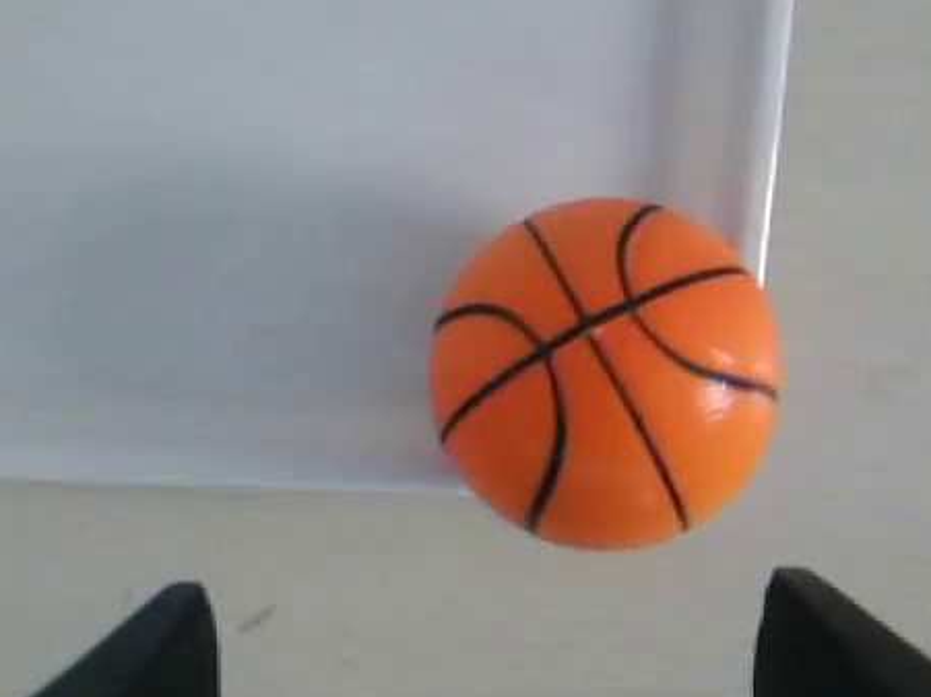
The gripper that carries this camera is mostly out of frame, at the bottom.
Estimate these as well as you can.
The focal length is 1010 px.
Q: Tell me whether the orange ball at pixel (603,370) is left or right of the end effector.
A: right
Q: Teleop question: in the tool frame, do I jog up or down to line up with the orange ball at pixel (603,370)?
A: up
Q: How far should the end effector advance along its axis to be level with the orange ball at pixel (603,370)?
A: 0.039 metres
